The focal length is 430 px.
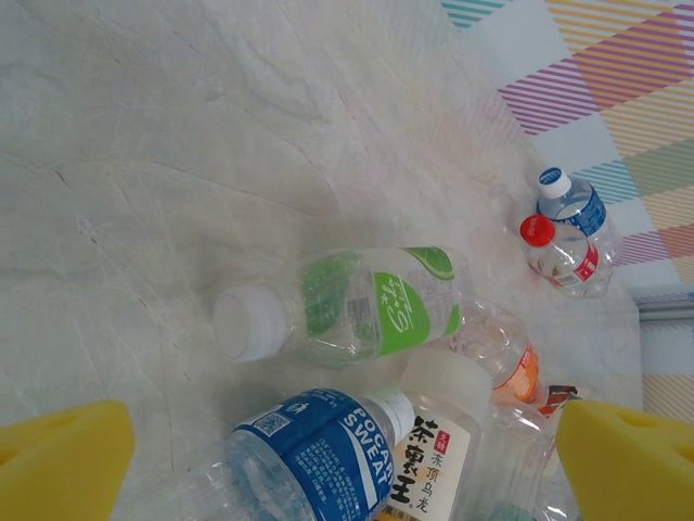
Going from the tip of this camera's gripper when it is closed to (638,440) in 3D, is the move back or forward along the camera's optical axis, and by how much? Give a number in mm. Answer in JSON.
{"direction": "back", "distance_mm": 22}

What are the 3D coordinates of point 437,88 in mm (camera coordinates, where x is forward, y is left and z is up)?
(394, -90, 161)

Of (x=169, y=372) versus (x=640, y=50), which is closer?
(x=169, y=372)

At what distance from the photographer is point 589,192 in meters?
0.479

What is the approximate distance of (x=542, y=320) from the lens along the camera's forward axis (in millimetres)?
484

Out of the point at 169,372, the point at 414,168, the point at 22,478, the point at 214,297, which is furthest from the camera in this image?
the point at 414,168

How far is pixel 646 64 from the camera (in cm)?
43.9

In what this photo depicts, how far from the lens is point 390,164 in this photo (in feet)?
1.066

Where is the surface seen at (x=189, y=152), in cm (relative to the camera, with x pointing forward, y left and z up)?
(20.9, 7.5, 5.4)

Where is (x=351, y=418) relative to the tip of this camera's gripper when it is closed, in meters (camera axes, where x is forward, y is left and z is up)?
(0.094, -0.004, -0.034)

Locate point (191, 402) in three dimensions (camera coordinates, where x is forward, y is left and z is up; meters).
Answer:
(0.192, 0.068, -0.063)

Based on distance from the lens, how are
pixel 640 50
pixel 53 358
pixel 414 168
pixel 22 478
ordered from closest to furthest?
pixel 22 478 → pixel 53 358 → pixel 414 168 → pixel 640 50

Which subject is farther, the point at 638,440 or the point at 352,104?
the point at 352,104

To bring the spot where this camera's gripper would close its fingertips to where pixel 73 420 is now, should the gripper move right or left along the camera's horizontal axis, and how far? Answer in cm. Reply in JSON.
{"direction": "left", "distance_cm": 5.1}

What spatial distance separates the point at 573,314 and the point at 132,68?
1.844 ft

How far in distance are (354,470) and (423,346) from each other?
13.1cm

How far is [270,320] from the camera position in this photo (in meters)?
0.176

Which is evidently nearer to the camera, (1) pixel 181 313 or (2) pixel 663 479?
(2) pixel 663 479

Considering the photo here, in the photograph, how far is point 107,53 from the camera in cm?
18.9

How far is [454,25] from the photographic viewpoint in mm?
454

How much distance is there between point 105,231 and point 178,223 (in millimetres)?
32

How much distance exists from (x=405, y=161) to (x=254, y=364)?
20.3 cm

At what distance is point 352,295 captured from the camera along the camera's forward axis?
0.196 m

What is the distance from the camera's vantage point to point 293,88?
26.5cm

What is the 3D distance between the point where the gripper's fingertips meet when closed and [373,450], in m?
0.101

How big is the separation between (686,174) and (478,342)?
1.528ft

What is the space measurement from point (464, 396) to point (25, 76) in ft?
0.863
